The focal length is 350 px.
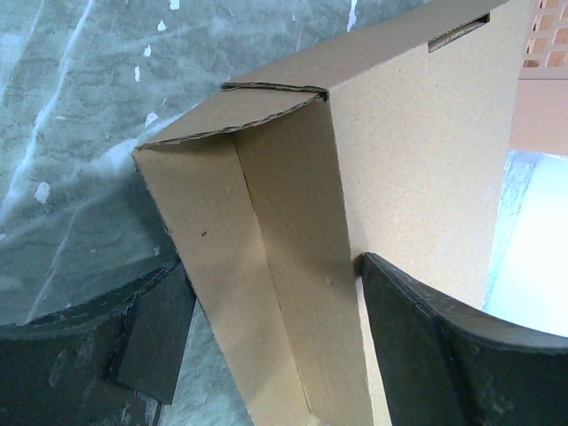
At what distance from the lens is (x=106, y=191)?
128mm

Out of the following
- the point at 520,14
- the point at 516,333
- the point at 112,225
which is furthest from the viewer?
the point at 520,14

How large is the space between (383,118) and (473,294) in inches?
8.39

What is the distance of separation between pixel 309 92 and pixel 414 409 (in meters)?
0.097

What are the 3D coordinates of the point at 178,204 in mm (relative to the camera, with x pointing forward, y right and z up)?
(128, -39, 4)

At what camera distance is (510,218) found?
1.984ft

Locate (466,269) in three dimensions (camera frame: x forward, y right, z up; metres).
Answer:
(0.247, 0.131, -0.039)

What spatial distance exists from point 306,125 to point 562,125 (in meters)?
0.343

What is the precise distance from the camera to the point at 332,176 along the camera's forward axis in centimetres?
12.0

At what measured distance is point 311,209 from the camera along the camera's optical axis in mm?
137

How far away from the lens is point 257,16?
0.495 ft

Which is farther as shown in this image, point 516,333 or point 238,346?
point 238,346

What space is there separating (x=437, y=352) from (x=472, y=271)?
21.2 cm

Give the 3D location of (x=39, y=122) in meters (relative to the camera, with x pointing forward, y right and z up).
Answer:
(0.108, -0.077, 0.029)

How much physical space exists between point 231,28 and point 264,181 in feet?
0.214

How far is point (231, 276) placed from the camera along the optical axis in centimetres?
16.0

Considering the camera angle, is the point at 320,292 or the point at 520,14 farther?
the point at 520,14

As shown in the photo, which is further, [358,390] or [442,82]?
[358,390]

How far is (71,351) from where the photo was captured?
6.2 centimetres

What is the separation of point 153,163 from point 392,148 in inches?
3.52

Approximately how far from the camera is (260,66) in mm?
159

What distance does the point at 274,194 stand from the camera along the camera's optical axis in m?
0.148

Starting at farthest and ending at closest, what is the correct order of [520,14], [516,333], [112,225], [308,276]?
1. [520,14]
2. [308,276]
3. [112,225]
4. [516,333]
